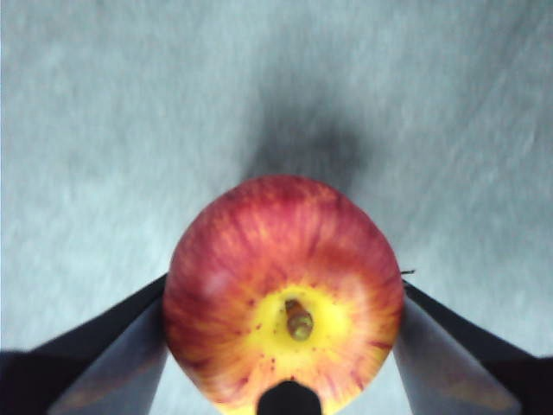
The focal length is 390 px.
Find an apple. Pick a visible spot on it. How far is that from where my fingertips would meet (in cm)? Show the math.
Where the fingertips would meet: pixel (283, 281), depth ≈ 13.4 cm
Apple: pixel (285, 285), depth ≈ 9.8 cm
Forward = object depth − fingertip depth = 9.8 − 13.4 = -3.6 cm
Right of the fingertips ≈ 0.1 cm
Down from the fingertips ≈ -0.6 cm
Straight-line distance = √(forward² + right² + down²) = √((-3.6)² + 0.1² + (-0.6)²) = 3.7 cm
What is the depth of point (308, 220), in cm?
10.0
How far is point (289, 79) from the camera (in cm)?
15.3
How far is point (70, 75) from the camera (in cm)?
16.2
